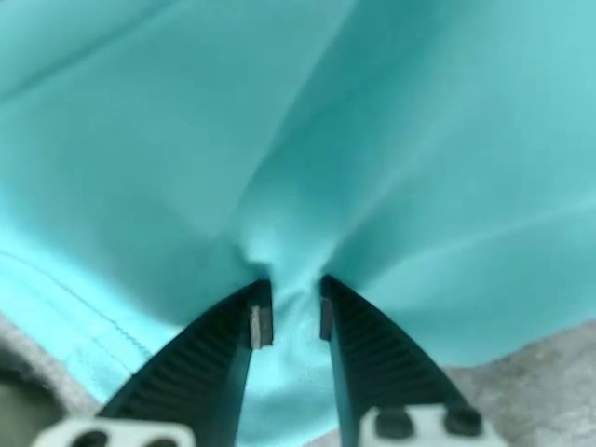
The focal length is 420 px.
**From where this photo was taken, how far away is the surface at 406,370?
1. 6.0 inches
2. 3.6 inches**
2

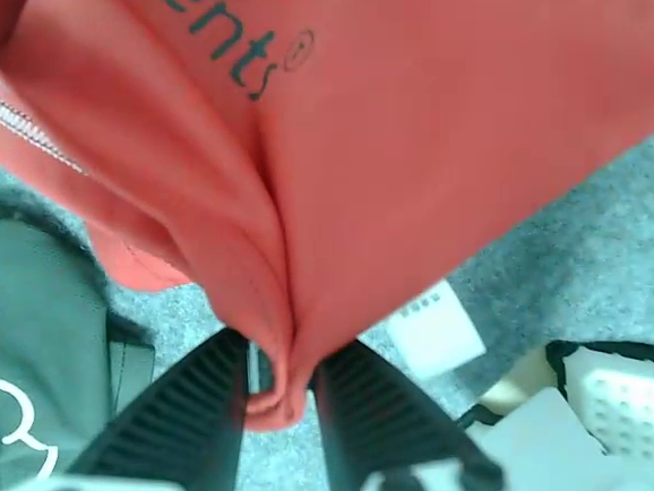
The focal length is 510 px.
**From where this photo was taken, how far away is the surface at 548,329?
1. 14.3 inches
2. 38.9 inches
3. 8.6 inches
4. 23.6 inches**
3

